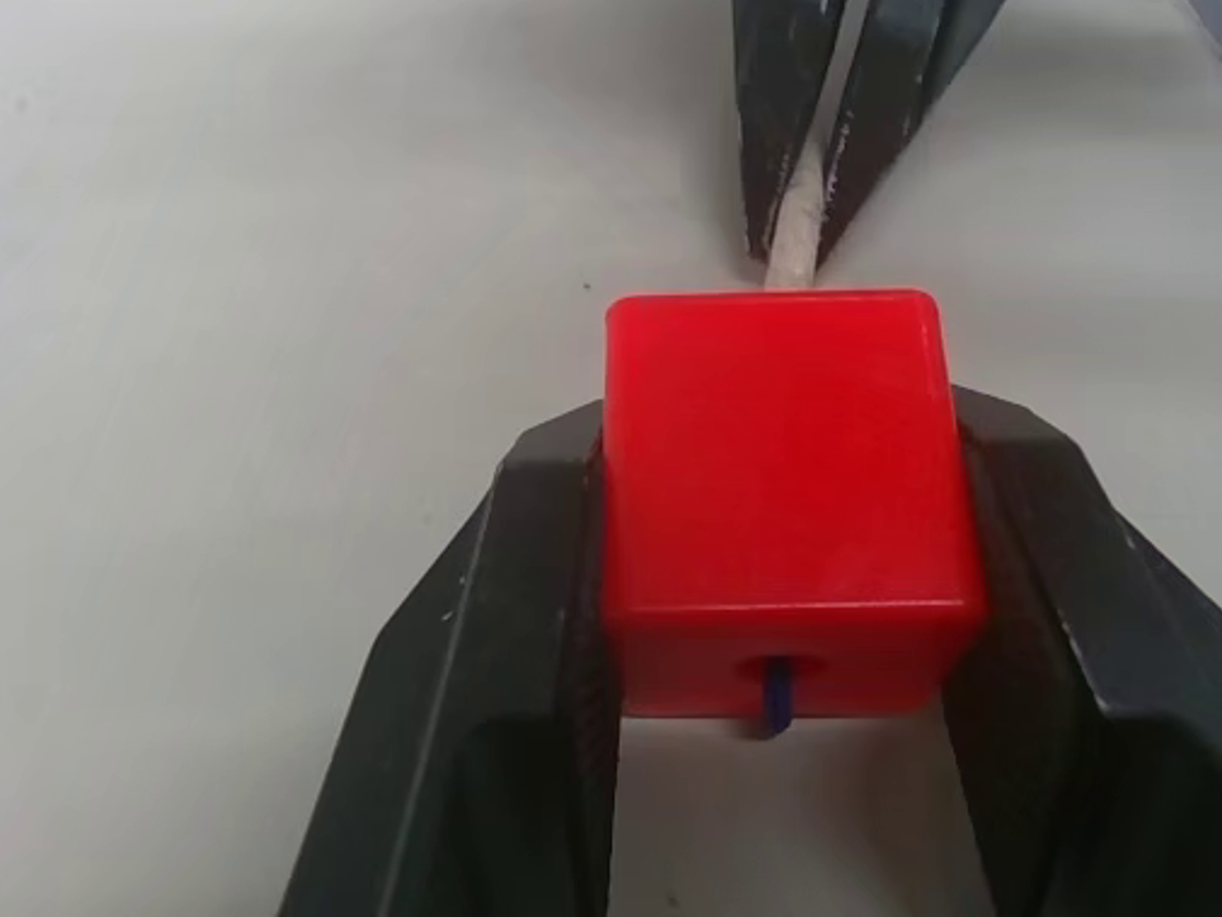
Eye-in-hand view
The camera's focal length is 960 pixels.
grip width for the red cube at [787, 458] = 3 cm
the red cube at [787, 458] distance from viewpoint = 7 cm
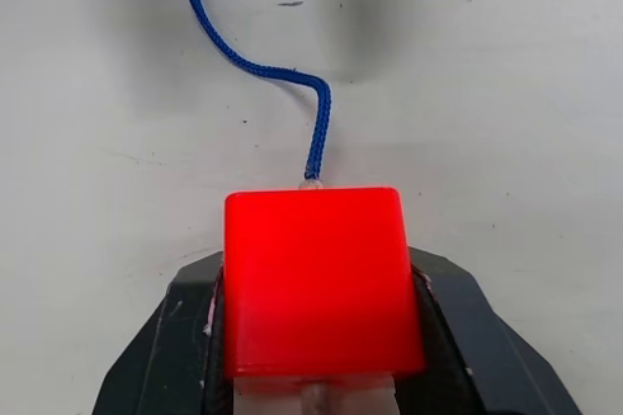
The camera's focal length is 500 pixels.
the red cube at [320, 278] distance from viewpoint = 8 cm
